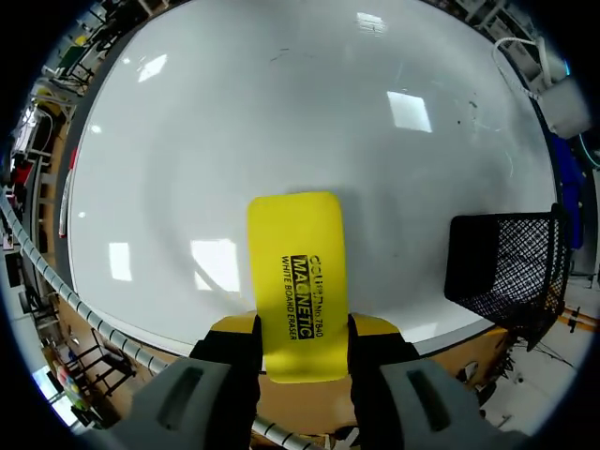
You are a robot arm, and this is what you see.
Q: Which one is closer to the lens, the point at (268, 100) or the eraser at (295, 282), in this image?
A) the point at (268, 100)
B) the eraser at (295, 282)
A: B) the eraser at (295, 282)
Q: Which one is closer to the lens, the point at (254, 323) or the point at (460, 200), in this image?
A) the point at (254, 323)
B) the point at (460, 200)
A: A) the point at (254, 323)
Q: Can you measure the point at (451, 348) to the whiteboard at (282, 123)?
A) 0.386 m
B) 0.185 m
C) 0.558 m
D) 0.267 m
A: D) 0.267 m
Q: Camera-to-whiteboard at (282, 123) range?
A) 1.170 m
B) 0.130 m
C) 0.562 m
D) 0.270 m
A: B) 0.130 m
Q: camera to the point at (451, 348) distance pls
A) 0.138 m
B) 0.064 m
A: A) 0.138 m
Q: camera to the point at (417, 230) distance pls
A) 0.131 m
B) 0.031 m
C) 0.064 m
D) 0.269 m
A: A) 0.131 m
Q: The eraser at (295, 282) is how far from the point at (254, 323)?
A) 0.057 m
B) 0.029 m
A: B) 0.029 m
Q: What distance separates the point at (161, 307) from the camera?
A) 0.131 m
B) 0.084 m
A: A) 0.131 m
